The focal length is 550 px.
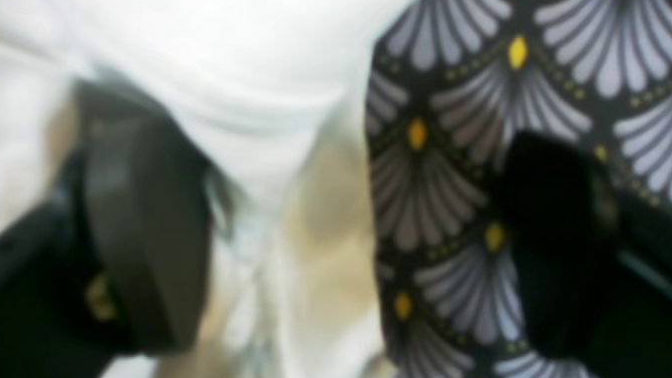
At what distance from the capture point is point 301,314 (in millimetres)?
99

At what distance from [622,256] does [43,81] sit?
0.310ft

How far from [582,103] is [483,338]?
56mm

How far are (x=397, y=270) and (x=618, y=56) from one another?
6.4cm

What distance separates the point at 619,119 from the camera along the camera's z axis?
0.112m

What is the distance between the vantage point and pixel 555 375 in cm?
12.3

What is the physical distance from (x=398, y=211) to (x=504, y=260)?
0.026 metres

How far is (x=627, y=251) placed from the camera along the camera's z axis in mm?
70

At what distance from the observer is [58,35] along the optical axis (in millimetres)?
92

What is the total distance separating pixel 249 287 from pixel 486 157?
57 millimetres

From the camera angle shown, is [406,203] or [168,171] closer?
[168,171]

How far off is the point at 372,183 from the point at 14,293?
0.234ft

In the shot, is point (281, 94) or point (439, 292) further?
point (439, 292)

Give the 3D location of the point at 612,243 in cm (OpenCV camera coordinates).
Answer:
(3.7, 0.7, 7.2)

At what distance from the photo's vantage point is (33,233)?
77 millimetres

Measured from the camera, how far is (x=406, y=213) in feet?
0.394

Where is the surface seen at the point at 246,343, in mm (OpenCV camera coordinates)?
(-16, 29, 101)

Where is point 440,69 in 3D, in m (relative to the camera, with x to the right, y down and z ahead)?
(0.022, -0.025, 0.114)

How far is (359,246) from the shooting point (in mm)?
99

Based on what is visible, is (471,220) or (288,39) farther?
(471,220)

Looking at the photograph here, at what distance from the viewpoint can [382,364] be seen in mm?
109
